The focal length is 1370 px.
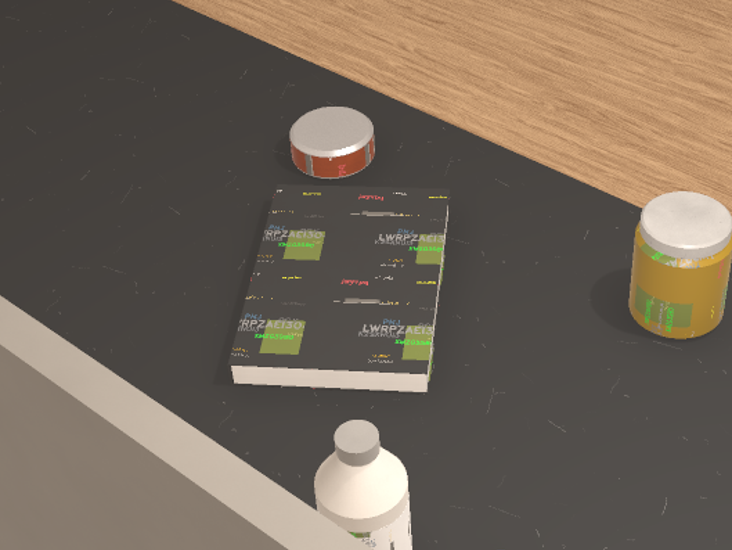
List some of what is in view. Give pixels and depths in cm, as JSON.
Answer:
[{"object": "can", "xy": [332, 142], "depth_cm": 136.2}, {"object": "bottle", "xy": [367, 492], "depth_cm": 91.6}, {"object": "book", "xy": [345, 291], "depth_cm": 120.9}, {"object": "jar", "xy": [681, 265], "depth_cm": 111.6}]

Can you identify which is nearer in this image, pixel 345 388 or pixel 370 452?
pixel 370 452

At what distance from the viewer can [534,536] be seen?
1.029 metres

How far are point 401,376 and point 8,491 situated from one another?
474mm

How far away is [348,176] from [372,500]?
0.523 m

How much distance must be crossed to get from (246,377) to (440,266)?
213 mm

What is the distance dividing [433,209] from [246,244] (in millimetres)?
181

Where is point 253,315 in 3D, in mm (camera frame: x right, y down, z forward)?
(-98, 35, 1193)

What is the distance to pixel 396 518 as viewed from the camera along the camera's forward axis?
93.4 centimetres

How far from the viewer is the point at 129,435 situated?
55.8 cm

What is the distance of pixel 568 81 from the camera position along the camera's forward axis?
9.447 feet

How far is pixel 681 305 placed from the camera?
1.143 meters

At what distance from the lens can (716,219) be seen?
1128 mm

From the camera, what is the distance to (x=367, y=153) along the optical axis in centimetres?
137.2

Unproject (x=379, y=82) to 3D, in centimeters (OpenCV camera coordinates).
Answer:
(2.9, -41.0, 291.9)

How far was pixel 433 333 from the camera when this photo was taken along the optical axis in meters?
1.197

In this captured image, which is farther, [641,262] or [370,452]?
[641,262]
